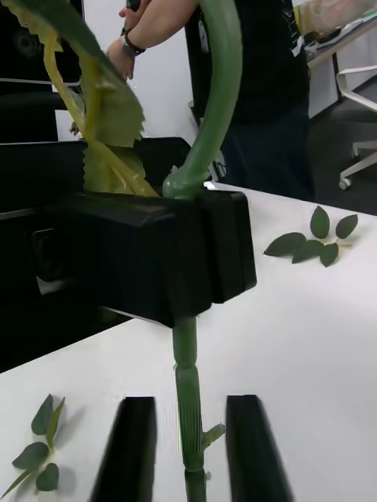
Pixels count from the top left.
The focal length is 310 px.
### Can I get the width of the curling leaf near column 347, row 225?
25 mm

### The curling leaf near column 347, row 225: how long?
42 mm

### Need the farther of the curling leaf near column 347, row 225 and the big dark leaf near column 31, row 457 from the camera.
the curling leaf

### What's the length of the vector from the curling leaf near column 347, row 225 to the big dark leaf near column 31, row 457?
561 mm

